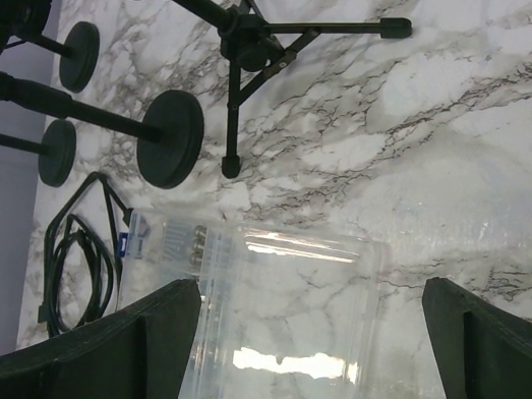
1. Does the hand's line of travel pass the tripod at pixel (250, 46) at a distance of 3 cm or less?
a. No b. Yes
a
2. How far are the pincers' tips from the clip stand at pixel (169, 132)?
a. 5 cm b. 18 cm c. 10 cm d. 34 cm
d
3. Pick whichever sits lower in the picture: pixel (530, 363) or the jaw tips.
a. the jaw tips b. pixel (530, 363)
b
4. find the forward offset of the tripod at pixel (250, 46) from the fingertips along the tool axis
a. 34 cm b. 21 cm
b
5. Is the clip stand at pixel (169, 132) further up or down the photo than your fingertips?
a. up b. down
a
